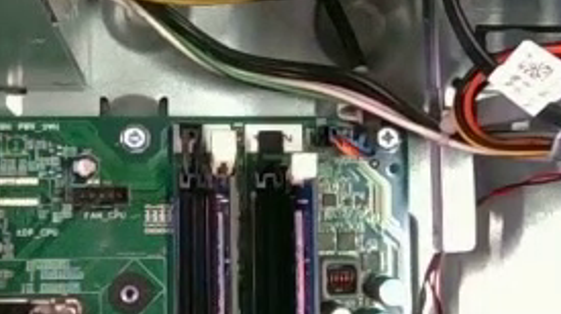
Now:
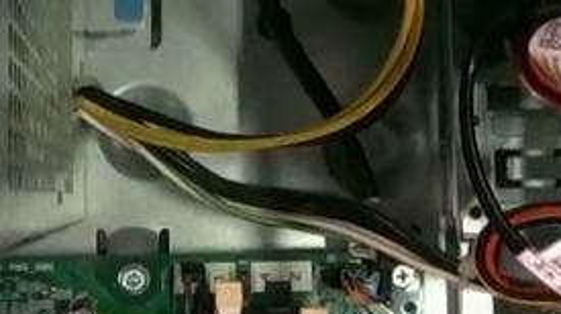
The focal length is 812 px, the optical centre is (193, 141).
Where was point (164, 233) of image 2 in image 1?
[163, 100]
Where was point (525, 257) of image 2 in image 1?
[496, 76]
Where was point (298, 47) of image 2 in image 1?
out of view
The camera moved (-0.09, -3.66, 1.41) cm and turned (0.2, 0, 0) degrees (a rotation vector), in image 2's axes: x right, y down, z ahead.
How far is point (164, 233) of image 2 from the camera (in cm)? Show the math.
Same point in image 1: (163, 100)
Lens distortion: small
Without the rotation = (163, 100) rotated by (-0.2, 0, 0) degrees = (163, 103)
Shift in y = 103 − 233 = -130 px
Pixels from centre = 103 − 141 = -38 px
Depth = (focal length × move down − pixels from centre × move ahead) ÷ shift = (812 × (-3.66) − (-38) × 1.41) ÷ (-130) = (-2971.92 − (-53.58)) ÷ (-130) = -2918.34 ÷ (-130) = 22.4 cm
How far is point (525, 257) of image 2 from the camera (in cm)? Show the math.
Same point in image 1: (496, 76)
Lens distortion: small
Without the rotation = (496, 76) rotated by (-0.2, 0, 0) degrees = (496, 79)
Shift in y = 79 − 257 = -178 px
Pixels from centre = 79 − 141 = -62 px
Depth = (focal length × move down − pixels from centre × move ahead) ÷ shift = (812 × (-3.66) − (-62) × 1.41) ÷ (-178) = (-2971.92 − (-87.42)) ÷ (-178) = -2884.5 ÷ (-178) = 16.2 cm
